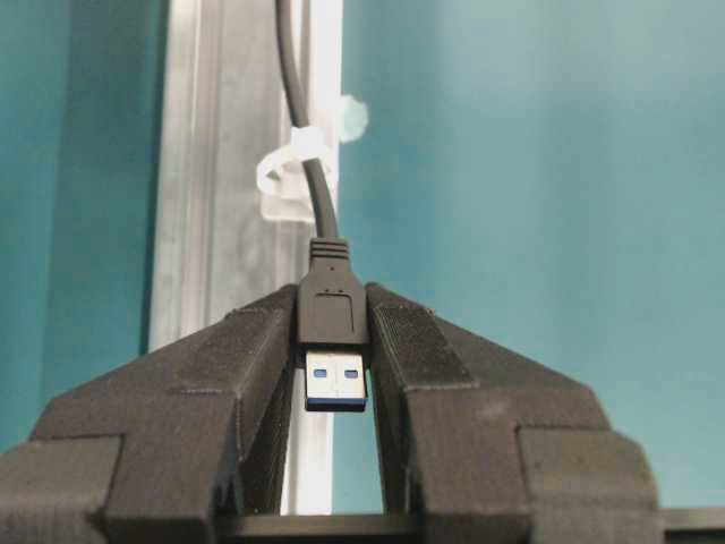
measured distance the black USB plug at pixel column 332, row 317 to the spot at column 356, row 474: 0.122 meters
